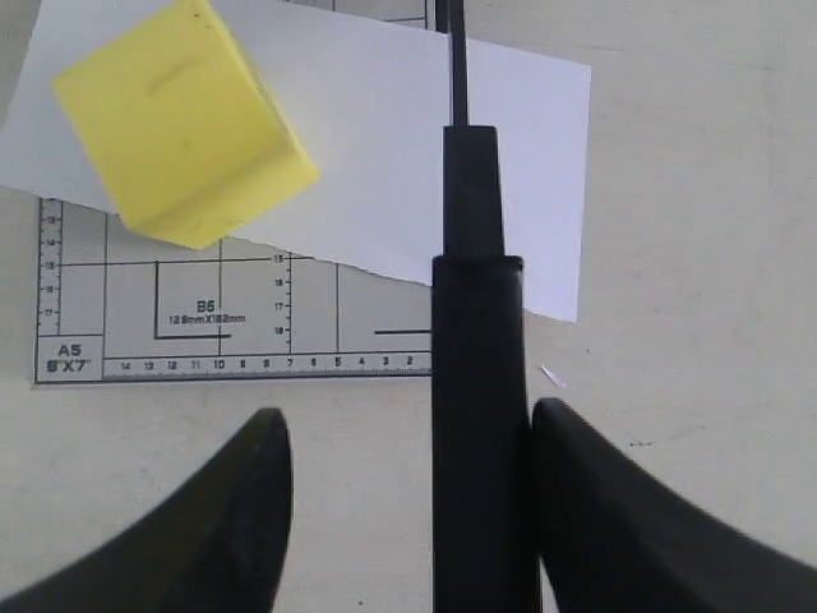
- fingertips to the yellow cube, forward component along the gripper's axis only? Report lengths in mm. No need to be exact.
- approx. 112 millimeters
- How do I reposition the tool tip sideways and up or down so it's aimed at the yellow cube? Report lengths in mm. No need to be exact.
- left 71 millimeters, then up 40 millimeters
